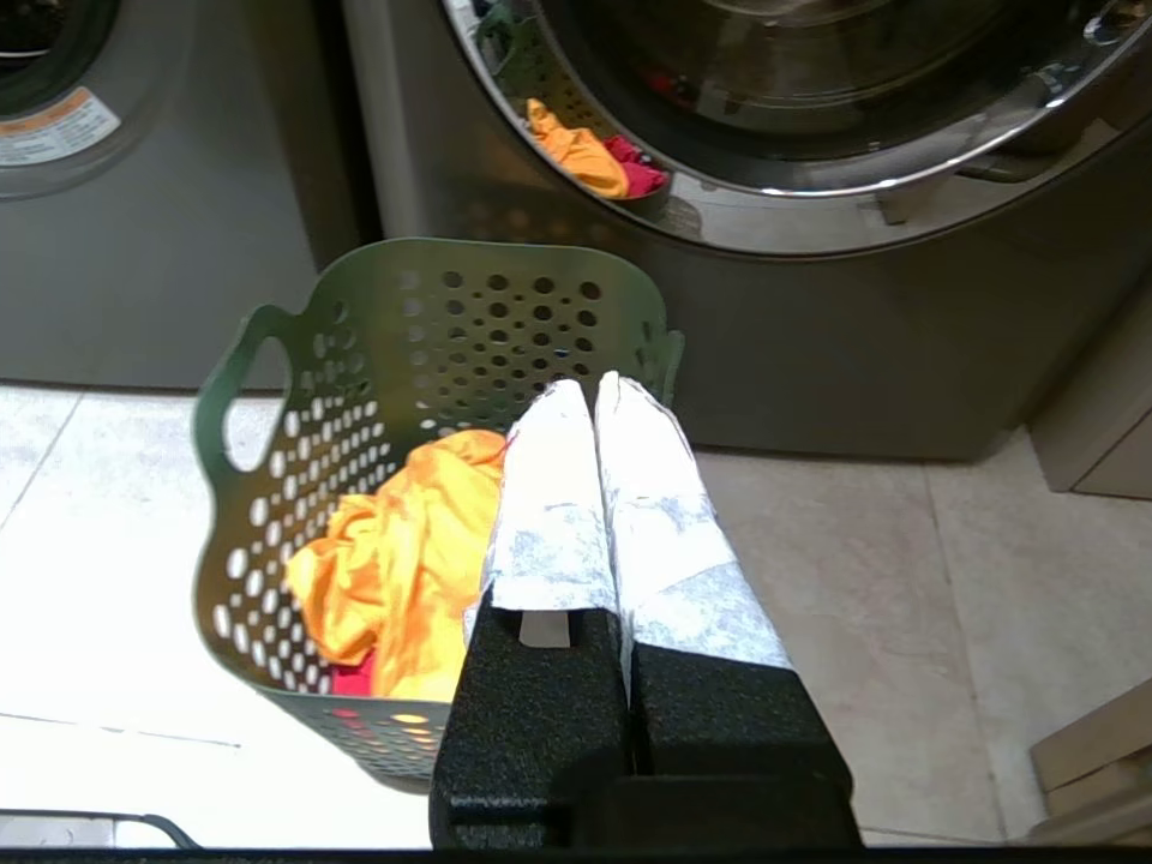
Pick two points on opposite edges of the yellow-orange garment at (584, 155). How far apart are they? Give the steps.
True size ~ 10.2 cm
Edges: (527, 109), (627, 191)
Size in pixels = sqrt((627 - 527)**2 + (191 - 109)**2) = 129 px
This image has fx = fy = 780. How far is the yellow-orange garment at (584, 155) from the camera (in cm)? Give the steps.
Distance from the camera = focal length * true size / size in pixels = 780 * 10.2 / 129 = 61.7 cm
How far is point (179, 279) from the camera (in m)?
0.80
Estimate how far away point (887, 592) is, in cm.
79.3
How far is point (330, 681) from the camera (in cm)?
66.8
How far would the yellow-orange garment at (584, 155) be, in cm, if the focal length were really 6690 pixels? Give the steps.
Distance from the camera = focal length * true size / size in pixels = 6690 * 10.2 / 129 = 529.0 cm
